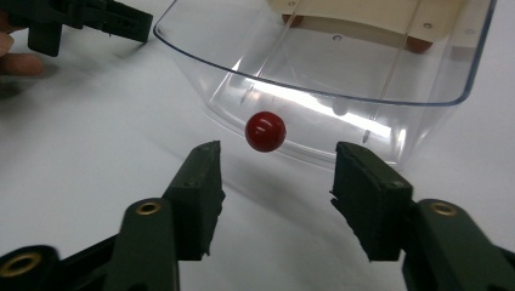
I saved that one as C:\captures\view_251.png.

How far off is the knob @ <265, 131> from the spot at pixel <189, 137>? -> The knob @ <265, 131> lies at a distance from the spot at pixel <189, 137> of about 6.6 cm.
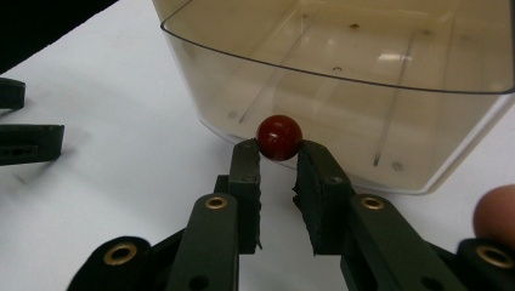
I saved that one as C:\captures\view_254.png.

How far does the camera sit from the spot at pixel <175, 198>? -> Measured from the camera, the spot at pixel <175, 198> is 15.3 cm away.
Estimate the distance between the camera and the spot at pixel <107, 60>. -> The spot at pixel <107, 60> sits 25.1 cm from the camera.
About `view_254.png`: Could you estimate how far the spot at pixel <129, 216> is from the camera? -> The camera's distance to the spot at pixel <129, 216> comes out to 14.9 cm.
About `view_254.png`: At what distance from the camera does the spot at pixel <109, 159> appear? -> Along the camera's viewing axis, the spot at pixel <109, 159> is 17.6 cm out.
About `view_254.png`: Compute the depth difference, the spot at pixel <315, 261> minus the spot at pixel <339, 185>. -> The depth of the spot at pixel <315, 261> minus the depth of the spot at pixel <339, 185> comes out to 5.1 cm.
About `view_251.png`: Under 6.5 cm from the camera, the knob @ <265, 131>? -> No
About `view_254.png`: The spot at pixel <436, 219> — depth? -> As far as I can tell, the spot at pixel <436, 219> is 12.9 cm from the camera.
